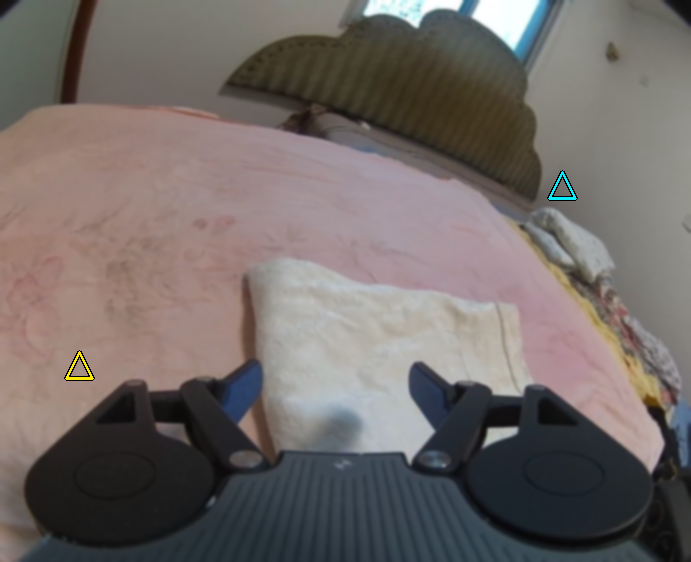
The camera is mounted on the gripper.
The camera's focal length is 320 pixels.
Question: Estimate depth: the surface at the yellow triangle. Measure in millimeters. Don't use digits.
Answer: One hundred twenty-nine millimetres

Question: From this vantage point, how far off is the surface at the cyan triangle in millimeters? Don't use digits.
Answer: One thousand eight hundred two millimetres

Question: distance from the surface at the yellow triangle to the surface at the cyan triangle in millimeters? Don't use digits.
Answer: Two thousand five hundred twenty-one millimetres

